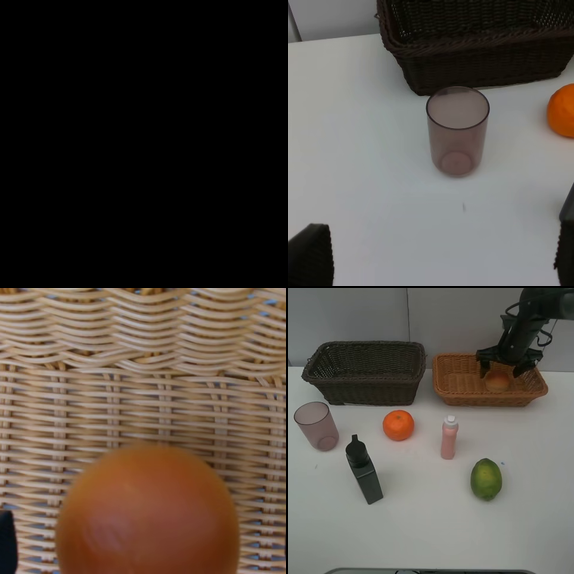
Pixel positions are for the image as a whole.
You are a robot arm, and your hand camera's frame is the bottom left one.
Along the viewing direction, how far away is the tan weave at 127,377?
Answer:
Roughly 16.3 centimeters from the viewpoint.
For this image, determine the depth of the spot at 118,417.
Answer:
I'd say 16.3 centimeters.
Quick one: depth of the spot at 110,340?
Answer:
Roughly 14.8 centimeters.
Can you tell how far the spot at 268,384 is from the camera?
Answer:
Roughly 16.4 centimeters from the viewpoint.
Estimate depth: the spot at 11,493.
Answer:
It's about 16.7 centimeters away.
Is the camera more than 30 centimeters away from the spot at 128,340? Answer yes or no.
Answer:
No.
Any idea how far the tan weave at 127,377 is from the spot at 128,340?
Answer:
2.0 centimeters or so.
